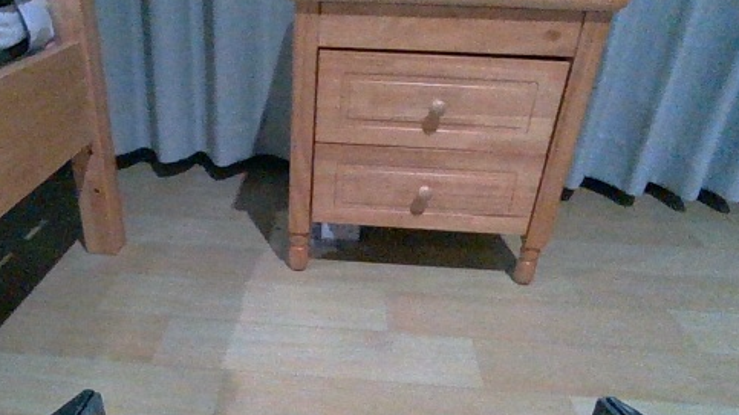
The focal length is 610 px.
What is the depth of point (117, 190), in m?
1.078
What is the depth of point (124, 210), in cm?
128.1
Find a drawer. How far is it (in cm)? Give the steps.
Position in the image: (384, 98)
Edges: (317, 94), (558, 107)
Span in pixels = √((558 − 317)² + (107 − 94)²) = 241 px
Actual span ≈ 35.8 cm
Distance = focal length × actual span ÷ span in pixels = 610 × 35.8 ÷ 241 = 90.6 cm
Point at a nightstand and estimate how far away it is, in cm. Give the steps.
Position in the image: (446, 75)
Edges: (293, 111), (578, 128)
Span in pixels = √((578 − 293)² + (128 − 111)²) = 286 px
Actual span ≈ 42.8 cm
Distance = focal length × actual span ÷ span in pixels = 610 × 42.8 ÷ 286 = 91.3 cm
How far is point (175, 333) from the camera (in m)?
0.937
